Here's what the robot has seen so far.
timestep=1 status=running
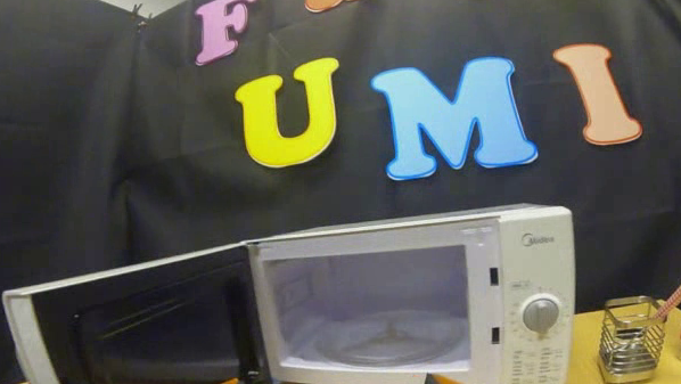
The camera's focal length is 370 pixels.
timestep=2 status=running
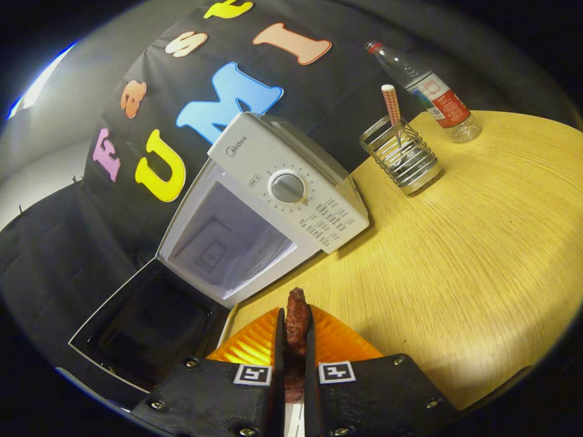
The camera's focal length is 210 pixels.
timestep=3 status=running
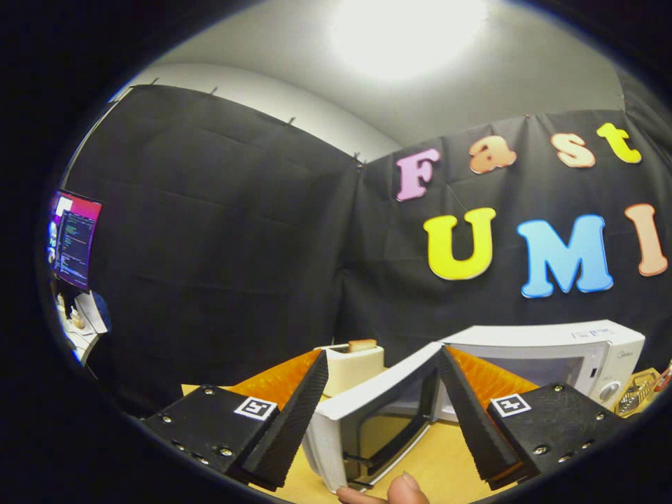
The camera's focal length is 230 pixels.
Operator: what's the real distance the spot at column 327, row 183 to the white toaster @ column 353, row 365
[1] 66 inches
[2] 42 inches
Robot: [2]
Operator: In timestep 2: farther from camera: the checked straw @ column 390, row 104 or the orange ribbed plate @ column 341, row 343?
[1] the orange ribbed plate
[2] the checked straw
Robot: [2]
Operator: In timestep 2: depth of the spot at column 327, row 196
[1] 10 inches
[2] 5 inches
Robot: [1]
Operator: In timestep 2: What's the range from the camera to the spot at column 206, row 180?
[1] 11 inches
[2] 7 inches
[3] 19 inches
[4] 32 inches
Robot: [1]
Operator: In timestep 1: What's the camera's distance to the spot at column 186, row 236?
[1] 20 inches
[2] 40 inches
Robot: [2]
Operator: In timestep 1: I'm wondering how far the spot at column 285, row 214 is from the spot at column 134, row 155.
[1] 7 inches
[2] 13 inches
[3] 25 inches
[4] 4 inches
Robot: [3]
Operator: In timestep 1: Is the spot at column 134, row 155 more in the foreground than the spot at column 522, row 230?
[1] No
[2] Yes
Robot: [1]
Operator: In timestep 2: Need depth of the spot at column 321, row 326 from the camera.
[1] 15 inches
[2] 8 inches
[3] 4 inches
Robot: [3]
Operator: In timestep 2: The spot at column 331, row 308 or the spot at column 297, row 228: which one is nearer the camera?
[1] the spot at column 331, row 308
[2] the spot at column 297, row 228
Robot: [1]
